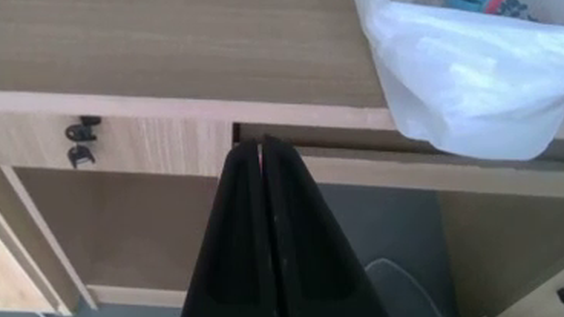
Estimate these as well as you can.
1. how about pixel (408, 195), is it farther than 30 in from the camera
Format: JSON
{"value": true}
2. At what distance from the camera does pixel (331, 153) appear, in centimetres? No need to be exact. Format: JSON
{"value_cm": 57}
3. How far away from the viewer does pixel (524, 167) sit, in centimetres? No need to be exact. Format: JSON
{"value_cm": 60}
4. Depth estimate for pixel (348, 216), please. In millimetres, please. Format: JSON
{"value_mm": 1224}
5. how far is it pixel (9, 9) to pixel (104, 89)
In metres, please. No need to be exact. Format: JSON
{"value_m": 0.16}
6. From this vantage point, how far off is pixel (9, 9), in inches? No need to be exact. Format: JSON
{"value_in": 20}
